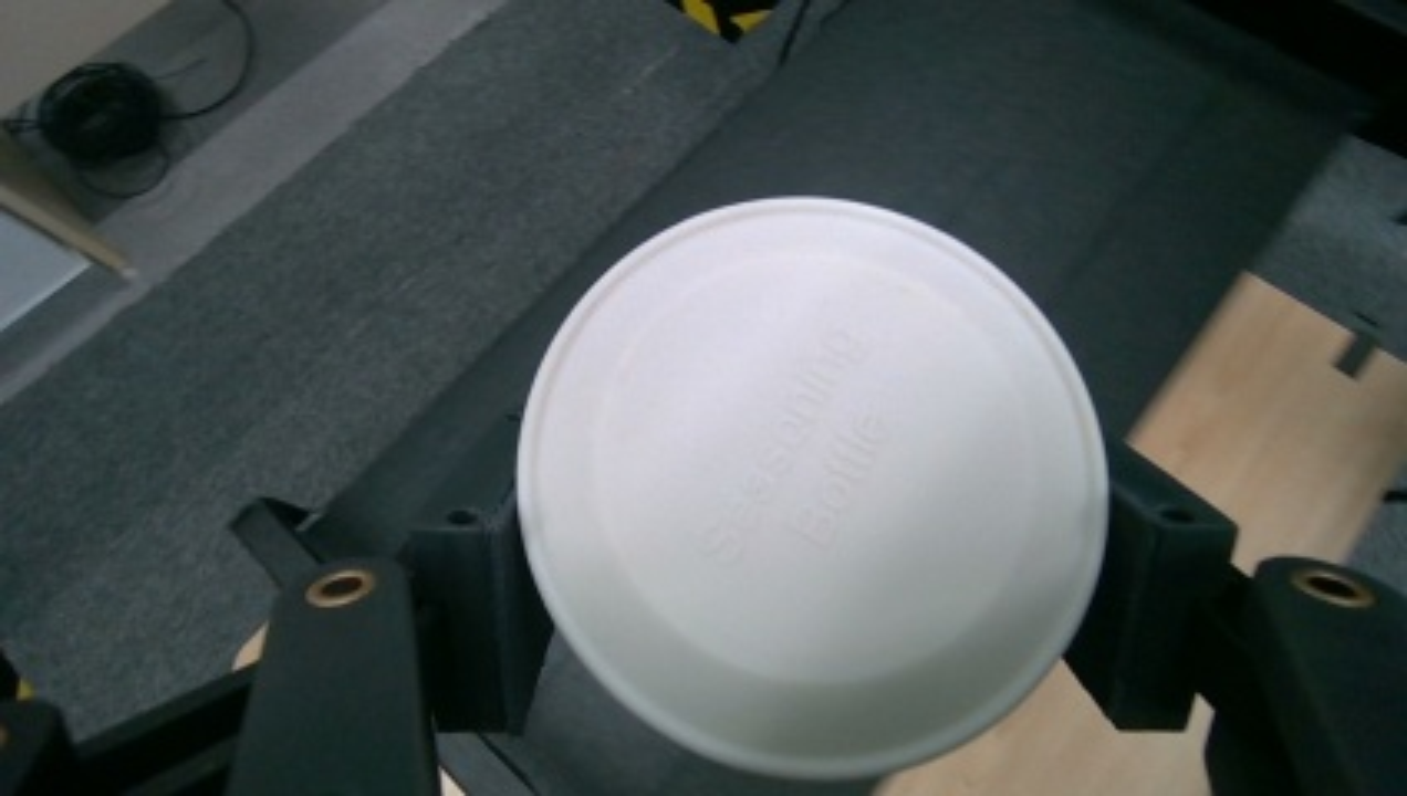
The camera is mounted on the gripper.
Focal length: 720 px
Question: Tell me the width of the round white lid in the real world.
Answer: 67 millimetres

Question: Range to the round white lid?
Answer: 83 millimetres

